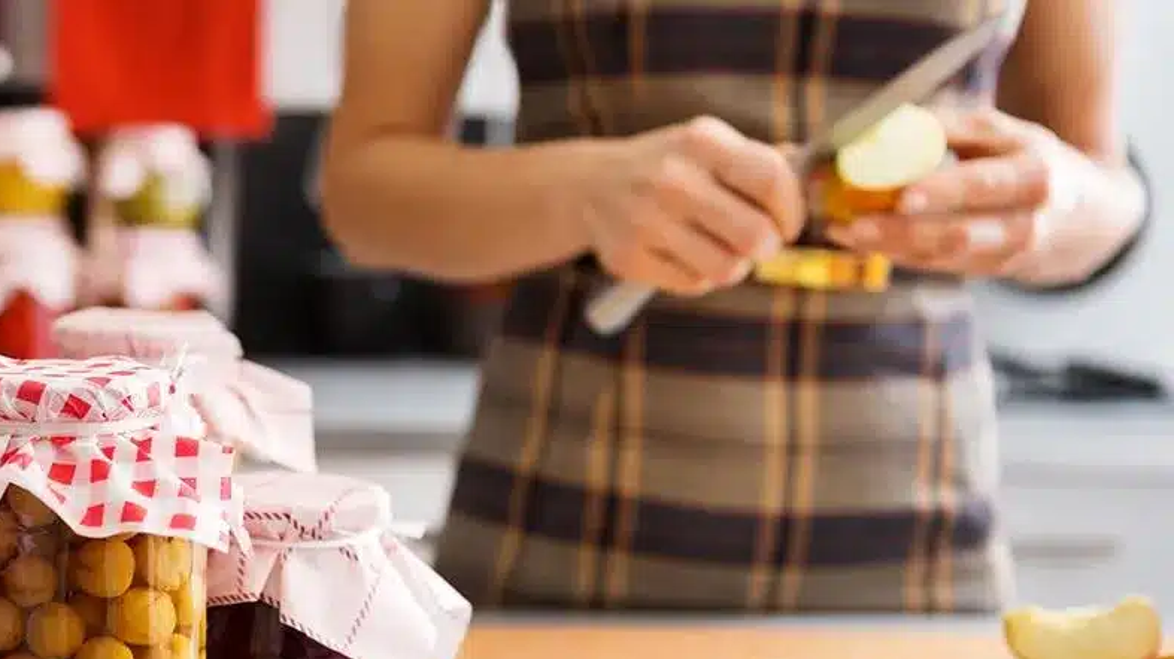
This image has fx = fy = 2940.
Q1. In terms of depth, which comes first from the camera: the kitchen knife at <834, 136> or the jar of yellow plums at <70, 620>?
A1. The closer one is the jar of yellow plums.

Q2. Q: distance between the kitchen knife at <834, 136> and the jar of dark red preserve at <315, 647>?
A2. About 37.3 cm apart.

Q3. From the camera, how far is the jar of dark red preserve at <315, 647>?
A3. Depth: 107.1 cm.

